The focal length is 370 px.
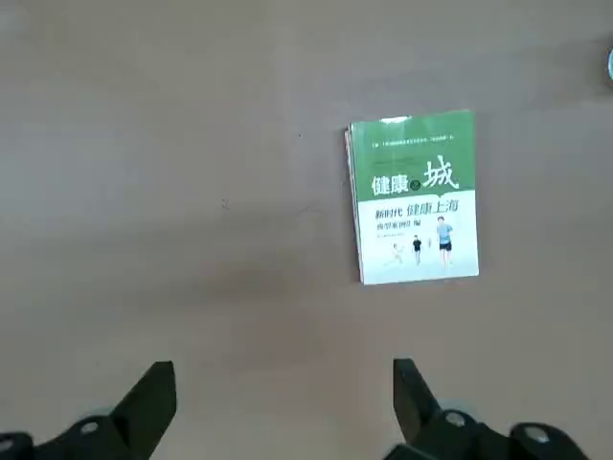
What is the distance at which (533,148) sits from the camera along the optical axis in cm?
56.5

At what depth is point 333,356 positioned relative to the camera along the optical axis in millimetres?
625

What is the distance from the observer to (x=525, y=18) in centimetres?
53.5

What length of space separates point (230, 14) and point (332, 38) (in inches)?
6.07

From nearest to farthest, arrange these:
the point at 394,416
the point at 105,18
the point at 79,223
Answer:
the point at 105,18 < the point at 79,223 < the point at 394,416

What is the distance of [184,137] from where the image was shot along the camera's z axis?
1.868ft

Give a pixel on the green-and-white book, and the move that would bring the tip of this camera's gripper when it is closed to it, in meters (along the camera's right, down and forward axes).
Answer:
[414, 196], offset (0.163, -0.105, 0.382)

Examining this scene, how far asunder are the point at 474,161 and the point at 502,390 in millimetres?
398

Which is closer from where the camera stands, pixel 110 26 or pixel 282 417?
pixel 110 26

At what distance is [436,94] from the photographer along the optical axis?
21.80 inches

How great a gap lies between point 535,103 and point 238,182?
0.467 m

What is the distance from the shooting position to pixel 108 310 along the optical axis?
24.25 inches

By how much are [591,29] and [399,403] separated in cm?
66.1

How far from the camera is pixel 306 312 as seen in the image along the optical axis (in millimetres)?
613

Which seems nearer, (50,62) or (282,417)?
(50,62)

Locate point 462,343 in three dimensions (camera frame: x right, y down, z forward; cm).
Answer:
(25.8, 18.7, 61.8)

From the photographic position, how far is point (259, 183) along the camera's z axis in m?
0.579

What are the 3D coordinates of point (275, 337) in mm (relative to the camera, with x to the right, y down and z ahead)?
(-54, 178, 621)
